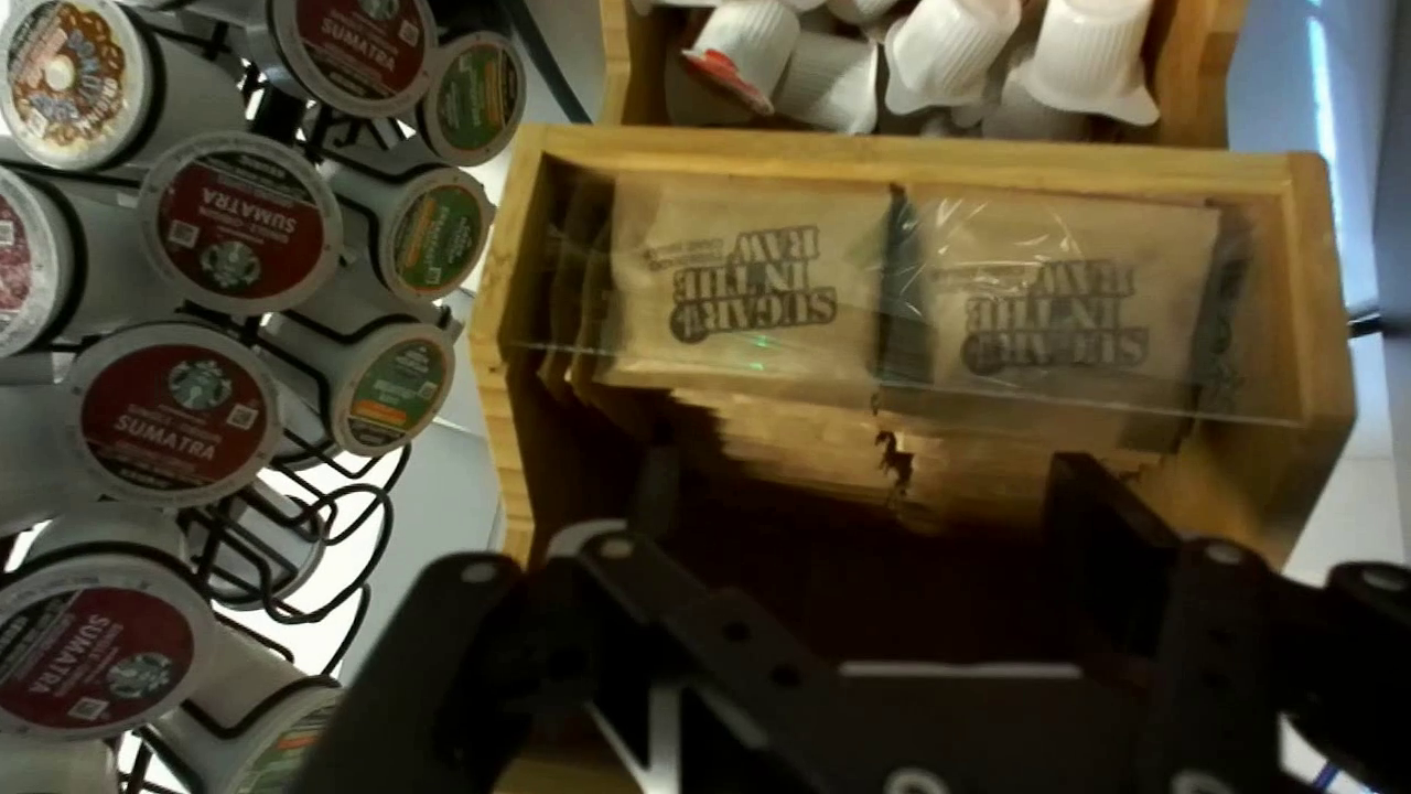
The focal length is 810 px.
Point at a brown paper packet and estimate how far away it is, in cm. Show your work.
Pixel: (1061, 277)
Endpoints: (1034, 432), (1066, 195)
Size in pixels = √((1066 − 1034)² + (432 − 195)²) = 239 px
Real size ≈ 4.9 cm
Depth = focal length × real size ÷ size in pixels = 810 × 4.9 ÷ 239 = 16.6 cm
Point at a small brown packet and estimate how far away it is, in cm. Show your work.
Pixel: (746, 255)
Endpoints: (611, 276), (878, 293)
Size in pixels = √((878 − 611)² + (293 − 276)²) = 268 px
Real size ≈ 5.9 cm
Depth = focal length × real size ÷ size in pixels = 810 × 5.9 ÷ 268 = 17.8 cm
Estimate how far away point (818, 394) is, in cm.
17.6
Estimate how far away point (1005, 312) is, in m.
0.166
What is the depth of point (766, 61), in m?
0.249
